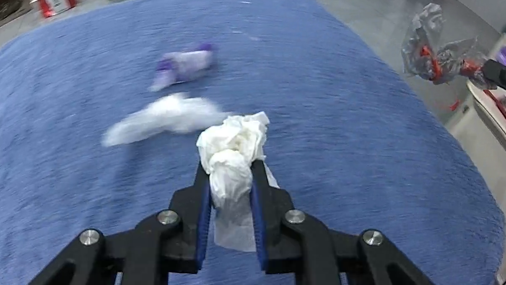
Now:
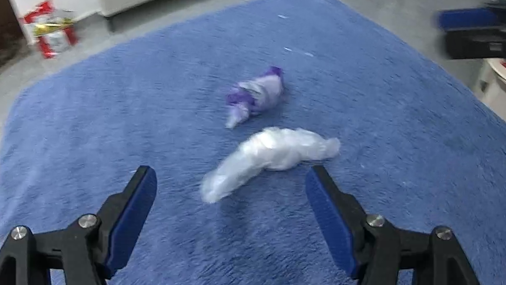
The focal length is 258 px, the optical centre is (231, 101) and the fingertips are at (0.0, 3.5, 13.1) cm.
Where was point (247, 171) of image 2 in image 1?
[148, 128]
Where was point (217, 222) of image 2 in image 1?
[117, 167]
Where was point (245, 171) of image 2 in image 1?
[146, 127]
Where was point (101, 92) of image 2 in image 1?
[68, 50]
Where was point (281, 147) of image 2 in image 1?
[181, 112]
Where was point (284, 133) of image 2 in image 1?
[187, 100]
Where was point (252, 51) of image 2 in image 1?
[203, 29]
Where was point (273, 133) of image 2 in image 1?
[176, 99]
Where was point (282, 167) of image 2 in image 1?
[180, 131]
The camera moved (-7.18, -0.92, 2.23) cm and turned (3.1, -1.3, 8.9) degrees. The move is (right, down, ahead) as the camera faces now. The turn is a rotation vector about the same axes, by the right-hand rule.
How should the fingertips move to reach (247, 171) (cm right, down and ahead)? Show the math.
Match in image 1: (148, 128)
Lens distortion: small
Corrected for the turn = (148, 128) rotated by (-3.1, 1.3, -8.9) degrees = (160, 154)
Parallax in x = 160 − 247 = -87 px
Pixels from centre = 160 − 231 = -71 px
Depth = (focal length × move right − pixels from centre × move ahead) / parallax = (258 × (-7.18) − (-71) × 2.23) / (-87) = (-1852.44 − (-158.33)) / (-87) = -1694.11 / (-87) = 19.5 cm
Right of the camera = (x − centre x) × depth / focal length = (247 − 231) × 19.5 / 258 = 1.2 cm
Down from the camera = (y − centre y) × depth / focal length = (171 − 101) × 19.5 / 258 = 5.3 cm
From the fingertips = (right, down, depth) − fingertips = (1.2, 5.3, 19.5) − (0.0, 3.5, 13.1) = (1.2, 1.8, 6.4) cm
Between the fingers? no
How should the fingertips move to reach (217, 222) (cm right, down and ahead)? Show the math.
Match in image 1: (117, 167)
Lens distortion: too large to triangulate
Depth ≈ 17.7 cm
Right of the camera ≈ -1.1 cm
Down from the camera ≈ 9.0 cm
From the fingertips = (right, down, depth) − fingertips = (-1.1, 9.0, 17.7) − (0.0, 3.5, 13.1) = (-1.1, 5.5, 4.6) cm
Between the fingers? no
